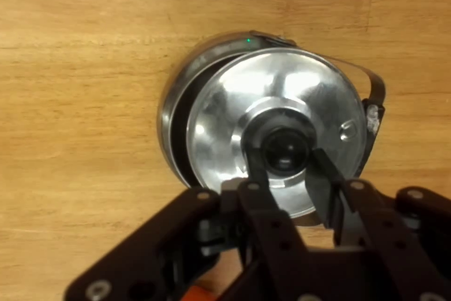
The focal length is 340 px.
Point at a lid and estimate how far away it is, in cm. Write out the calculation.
Pixel: (279, 88)
Edge pixels: (187, 125), (362, 106)
Span in the image = √((362 - 187)² + (125 - 106)²) = 176 px
Actual span ≈ 9.1 cm
Depth = focal length · actual span / span in the image = 340 · 9.1 / 176 = 17.6 cm
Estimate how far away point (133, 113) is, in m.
0.262
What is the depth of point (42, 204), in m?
0.283
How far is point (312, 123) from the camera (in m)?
0.172
